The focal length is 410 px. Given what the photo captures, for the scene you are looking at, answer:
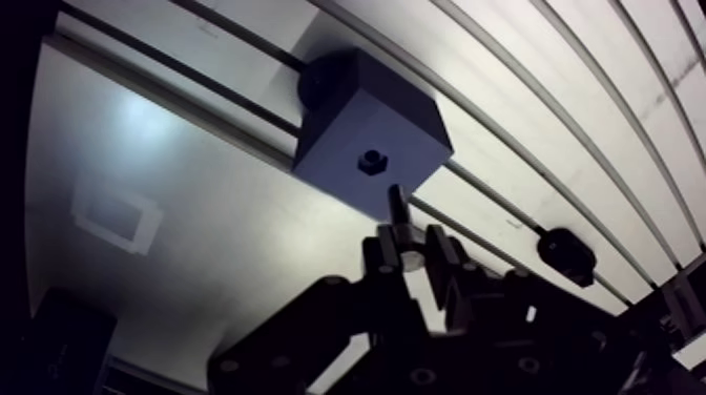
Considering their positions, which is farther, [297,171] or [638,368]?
[297,171]

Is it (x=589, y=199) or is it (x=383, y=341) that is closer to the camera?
(x=383, y=341)

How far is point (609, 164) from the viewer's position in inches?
13.14

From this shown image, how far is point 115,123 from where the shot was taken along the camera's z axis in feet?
0.982

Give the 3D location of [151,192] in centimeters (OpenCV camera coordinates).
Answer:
(-17.4, -0.8, 34.9)

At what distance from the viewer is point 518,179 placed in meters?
0.343

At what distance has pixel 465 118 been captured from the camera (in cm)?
30.5

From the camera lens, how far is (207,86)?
0.294 meters

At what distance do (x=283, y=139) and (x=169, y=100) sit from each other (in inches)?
3.89

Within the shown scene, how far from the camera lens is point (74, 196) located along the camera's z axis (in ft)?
1.163

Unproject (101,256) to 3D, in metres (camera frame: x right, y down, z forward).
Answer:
(-0.280, 0.065, 0.415)

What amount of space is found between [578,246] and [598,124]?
151 mm

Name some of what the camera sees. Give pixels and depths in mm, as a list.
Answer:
- dark bolt (399, 205): 193 mm

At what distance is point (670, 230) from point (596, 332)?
451 millimetres

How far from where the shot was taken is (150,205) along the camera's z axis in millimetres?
360

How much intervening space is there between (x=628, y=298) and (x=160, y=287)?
656 mm

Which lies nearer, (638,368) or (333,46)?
(638,368)

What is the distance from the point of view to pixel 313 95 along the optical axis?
0.927 feet
